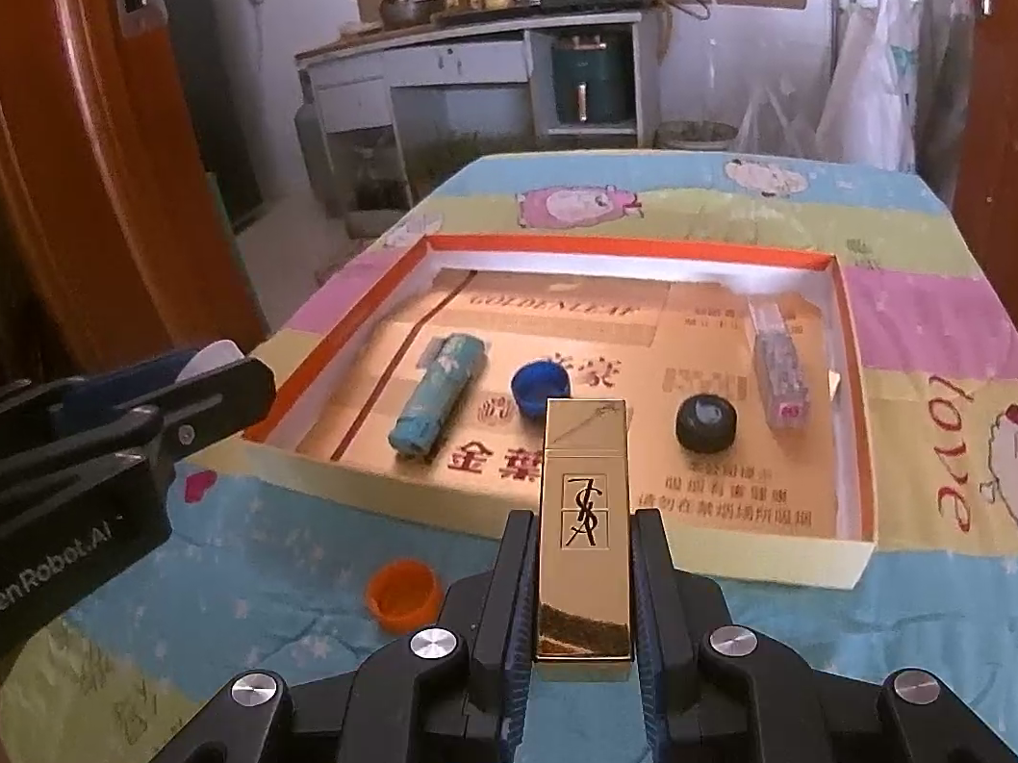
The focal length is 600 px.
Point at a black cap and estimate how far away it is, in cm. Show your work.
Location: (708, 420)
Edge pixels: (675, 423), (736, 423)
Apparent size = 736 - 675 = 61 px
Actual size ≈ 2.9 cm
Depth = focal length × actual size / apparent size = 600 × 2.9 / 61 = 28.5 cm
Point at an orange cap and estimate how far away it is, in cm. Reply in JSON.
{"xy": [404, 595], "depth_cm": 22.4}
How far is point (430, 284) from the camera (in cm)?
43.1
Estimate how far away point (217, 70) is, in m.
2.10
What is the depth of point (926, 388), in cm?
30.3
